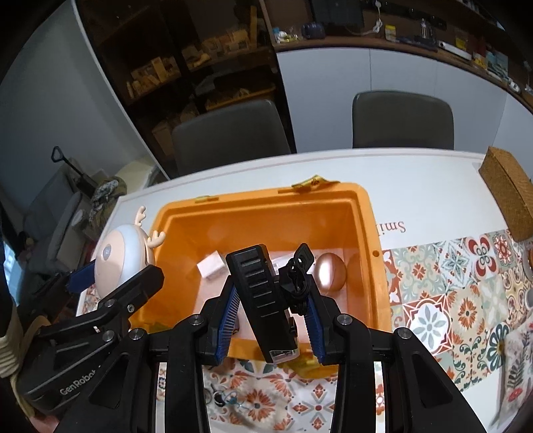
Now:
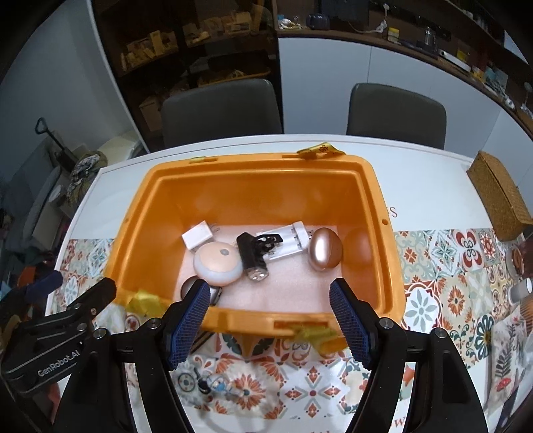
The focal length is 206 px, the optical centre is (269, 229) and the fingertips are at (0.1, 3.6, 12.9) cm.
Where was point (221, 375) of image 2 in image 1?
[234, 389]
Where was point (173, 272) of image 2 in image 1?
[190, 298]
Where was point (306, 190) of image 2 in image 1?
[309, 217]
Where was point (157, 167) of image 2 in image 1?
[167, 206]
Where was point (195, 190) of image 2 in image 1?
[204, 225]
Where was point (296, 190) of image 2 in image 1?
[299, 218]
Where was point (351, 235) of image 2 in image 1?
[353, 259]
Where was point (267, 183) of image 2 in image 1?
[269, 215]
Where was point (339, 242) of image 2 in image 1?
[342, 266]
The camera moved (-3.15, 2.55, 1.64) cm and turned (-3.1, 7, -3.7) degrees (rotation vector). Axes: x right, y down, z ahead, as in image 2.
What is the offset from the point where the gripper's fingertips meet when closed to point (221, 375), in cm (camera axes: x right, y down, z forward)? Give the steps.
Same point in image 1: (234, 389)
Lens distortion: noticeable, but triangulation still works here
Without the rotation = (234, 389) rotated by (3.1, -7, 3.7) degrees = (199, 373)
Shift in x = 199 - 221 = -22 px
Pixels from centre = 199 - 269 = -70 px
Depth = (focal length * move right - pixels from centre * move ahead) / shift = (206 * (-3.15) - (-70) * 1.64) / (-22) = (-648.9 - (-114.8)) / (-22) = -534.1 / (-22) = 24.3 cm
Right of the camera: about -7.2 cm
Down from the camera: about 21.6 cm
Offset = (right, down, depth) - fingertips = (-7.2, 21.6, 24.3) - (0.1, 3.6, 12.9) = (-7.3, 18.0, 11.4) cm
Between the fingers? no
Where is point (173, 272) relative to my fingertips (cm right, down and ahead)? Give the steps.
Same point in image 1: (190, 298)
Lens distortion: small
Without the rotation = (190, 298) rotated by (3.1, -7, 3.7) degrees = (157, 283)
Shift in x = 157 - 173 = -16 px
Pixels from centre = 157 - 269 = -112 px
Depth = (focal length * move right - pixels from centre * move ahead) / shift = (206 * (-3.15) - (-112) * 1.64) / (-16) = (-648.9 - (-183.68)) / (-16) = -465.22 / (-16) = 29.1 cm
Right of the camera: about -15.0 cm
Down from the camera: about 6.7 cm
Offset = (right, down, depth) - fingertips = (-15.0, 6.7, 29.1) - (0.1, 3.6, 12.9) = (-15.1, 3.1, 16.2) cm
Between the fingers? no
